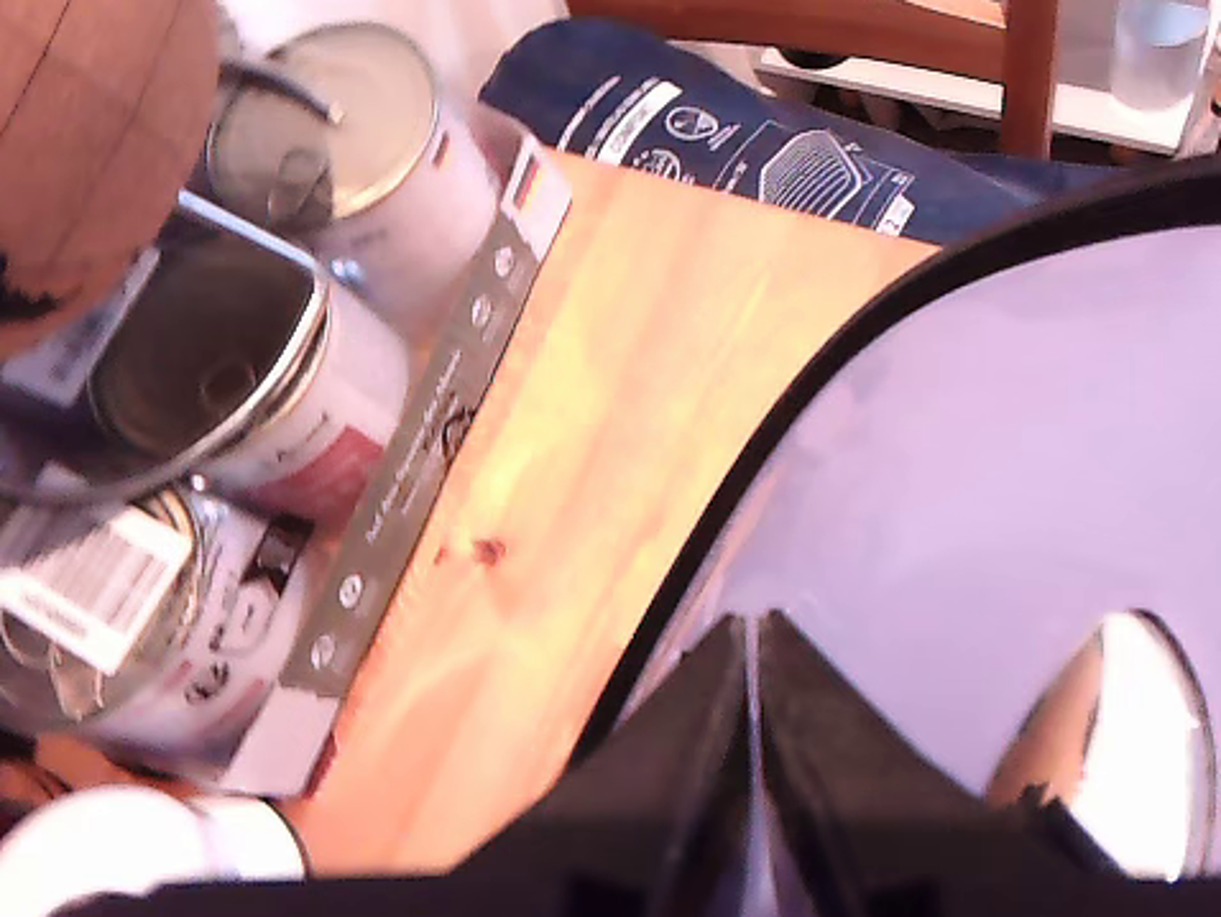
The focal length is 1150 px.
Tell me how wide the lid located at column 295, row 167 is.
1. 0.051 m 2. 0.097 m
2

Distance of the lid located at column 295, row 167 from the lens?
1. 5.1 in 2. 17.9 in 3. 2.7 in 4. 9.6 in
2

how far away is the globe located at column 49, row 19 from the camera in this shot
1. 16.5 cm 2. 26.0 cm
2

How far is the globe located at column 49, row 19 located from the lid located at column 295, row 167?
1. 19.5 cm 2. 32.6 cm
1

